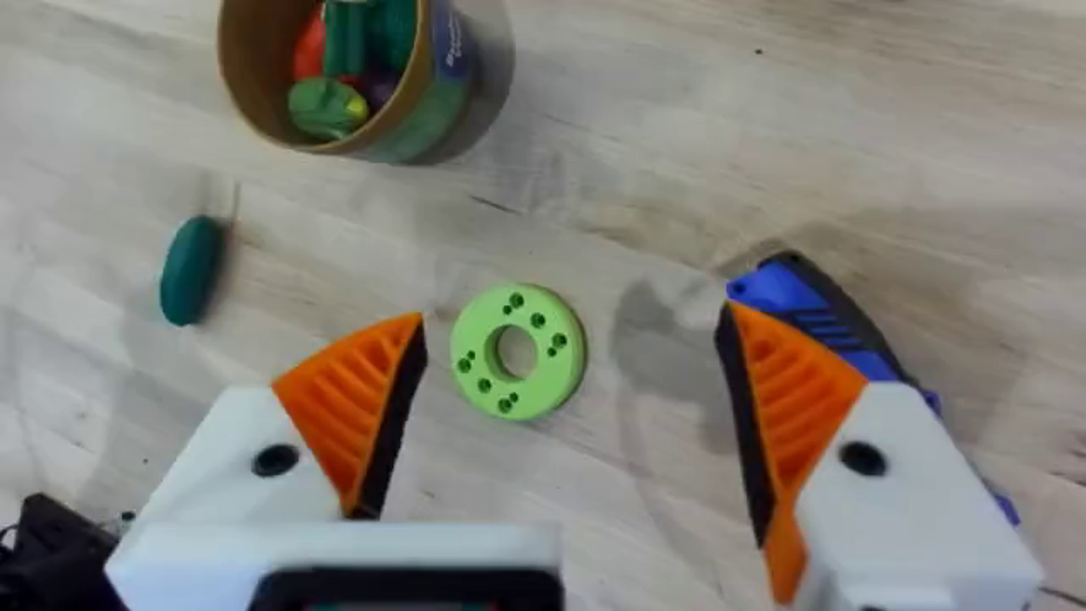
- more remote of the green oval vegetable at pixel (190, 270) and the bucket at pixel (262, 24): green oval vegetable
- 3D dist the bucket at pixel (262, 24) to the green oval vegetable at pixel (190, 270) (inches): 8
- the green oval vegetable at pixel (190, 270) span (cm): 9
